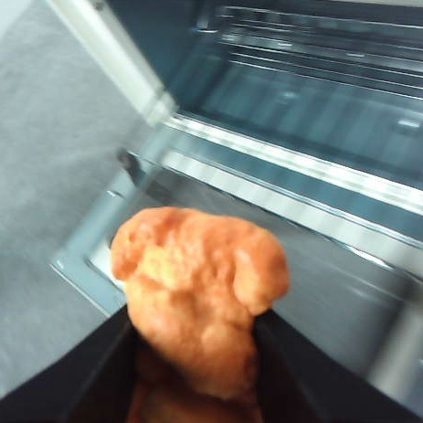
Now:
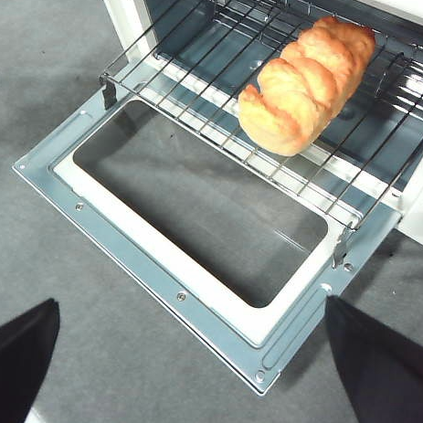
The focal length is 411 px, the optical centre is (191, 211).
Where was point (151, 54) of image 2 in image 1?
[171, 116]
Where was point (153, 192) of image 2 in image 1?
hidden
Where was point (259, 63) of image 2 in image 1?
[290, 95]
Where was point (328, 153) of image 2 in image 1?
[396, 188]
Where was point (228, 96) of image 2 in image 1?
[262, 142]
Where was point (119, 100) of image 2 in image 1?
[147, 171]
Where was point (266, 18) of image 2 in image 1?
[288, 46]
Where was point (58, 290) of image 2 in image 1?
hidden
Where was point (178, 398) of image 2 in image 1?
out of view
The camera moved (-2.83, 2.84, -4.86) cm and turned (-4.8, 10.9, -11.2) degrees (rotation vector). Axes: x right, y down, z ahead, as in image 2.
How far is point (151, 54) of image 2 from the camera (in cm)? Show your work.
In image 1: (171, 116)
Lens distortion: small
With the camera's turn undone = (171, 116) rotated by (4.8, -10.9, 11.2) degrees = (113, 66)
Shift in x = 113 − 151 = -38 px
Pixels from centre = 113 − 191 = -78 px
Depth = (focal length × move right − pixels from centre × move ahead) / shift = (411 × (-2.83) − (-78) × (-4.86)) / (-38) = (-1163.13 − 379.08) / (-38) = -1542.21 / (-38) = 40.6 cm
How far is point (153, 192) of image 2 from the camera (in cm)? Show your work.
In image 1: hidden, so can't triangulate
Estimated depth ≈ 39.9 cm
